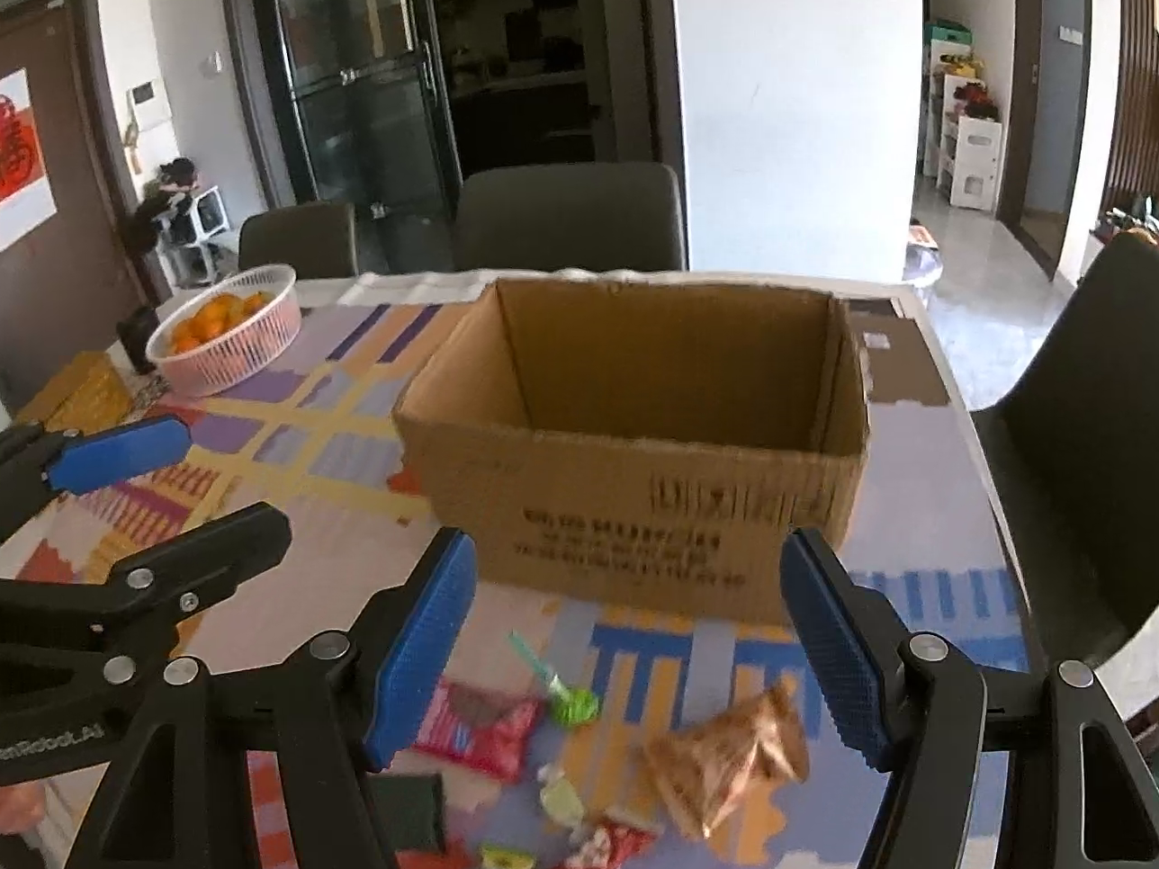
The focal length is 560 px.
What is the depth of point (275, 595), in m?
0.342
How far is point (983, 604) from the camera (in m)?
0.291
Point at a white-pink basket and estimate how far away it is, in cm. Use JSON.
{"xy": [242, 352], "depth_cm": 58.2}
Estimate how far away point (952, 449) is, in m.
0.406
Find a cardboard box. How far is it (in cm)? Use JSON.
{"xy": [632, 445], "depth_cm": 23.4}
